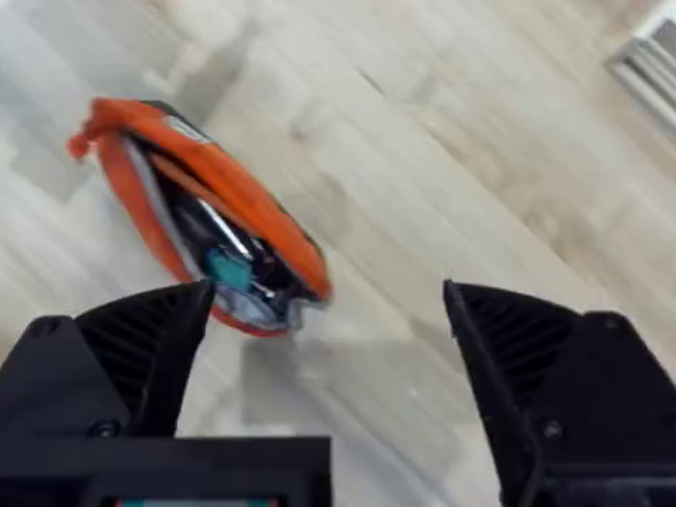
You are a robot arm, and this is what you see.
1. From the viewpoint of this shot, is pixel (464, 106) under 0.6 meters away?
Yes
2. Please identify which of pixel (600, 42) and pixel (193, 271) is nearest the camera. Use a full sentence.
Between pixel (600, 42) and pixel (193, 271), the one more in the foreground is pixel (193, 271).
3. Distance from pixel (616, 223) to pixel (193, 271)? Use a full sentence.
Pixel (616, 223) lies at a distance from pixel (193, 271) of about 0.371 meters.
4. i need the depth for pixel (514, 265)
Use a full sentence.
Measured from the camera, pixel (514, 265) is 0.459 meters away.
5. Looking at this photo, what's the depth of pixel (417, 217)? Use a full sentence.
Looking through the camera, pixel (417, 217) is about 0.458 meters away.
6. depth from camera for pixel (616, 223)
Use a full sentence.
The distance between the lens and pixel (616, 223) is 0.470 meters.
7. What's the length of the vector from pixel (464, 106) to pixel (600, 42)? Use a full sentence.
The straight-line distance between pixel (464, 106) and pixel (600, 42) is 0.148 meters.
